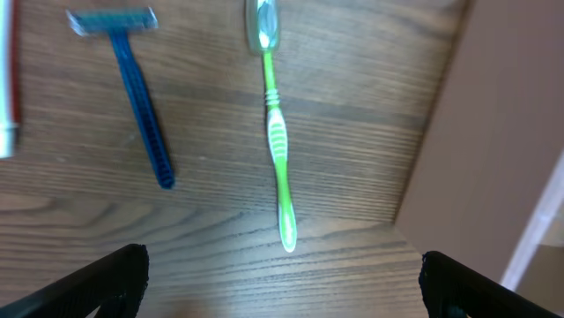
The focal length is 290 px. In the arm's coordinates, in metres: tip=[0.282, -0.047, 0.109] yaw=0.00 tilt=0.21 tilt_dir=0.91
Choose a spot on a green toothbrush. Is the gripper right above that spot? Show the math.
Green toothbrush: at (275, 140)
Spot straight below the gripper: (261, 157)
Error right in the image ≈ 0.010 m
Error up in the image ≈ 0.014 m
Image right, in the arm's axes = (cos(yaw), sin(yaw)) = (cos(0.00), sin(0.00)) = (1.000, 0.000)
Image up, in the arm's axes = (-sin(yaw), cos(yaw)) = (0.000, 1.000)
Move = error right × image right + error up × image up = 0.010 × (1.000, 0.000) + 0.014 × (0.000, 1.000) = (0.010, 0.014) m
Target = tip + move = (0.282, -0.047) + (0.010, 0.014) = (0.292, -0.033) m
Distance to move = √(0.010² + 0.014²) = 0.017 m
Lined up (within 0.02 m)? 0.017 < 0.02, so yes
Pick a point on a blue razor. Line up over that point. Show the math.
Blue razor: at (141, 105)
Spot straight below the gripper: (261, 157)
Error right in the image ≈ -0.077 m
Error up in the image ≈ 0.039 m
Image right, in the arm's axes = (cos(yaw), sin(yaw)) = (cos(0.00), sin(0.00)) = (1.000, 0.000)
Image up, in the arm's axes = (-sin(yaw), cos(yaw)) = (0.000, 1.000)
Move = error right × image right + error up × image up = -0.077 × (1.000, 0.000) + 0.039 × (0.000, 1.000) = (-0.077, 0.039) m
Target = tip + move = (0.282, -0.047) + (-0.077, 0.039) = (0.205, -0.008) m
Distance to move = √((-0.077)² + 0.039²) = 0.086 m
Already lined up (within 0.02 m)? 0.086 ≥ 0.02, so no
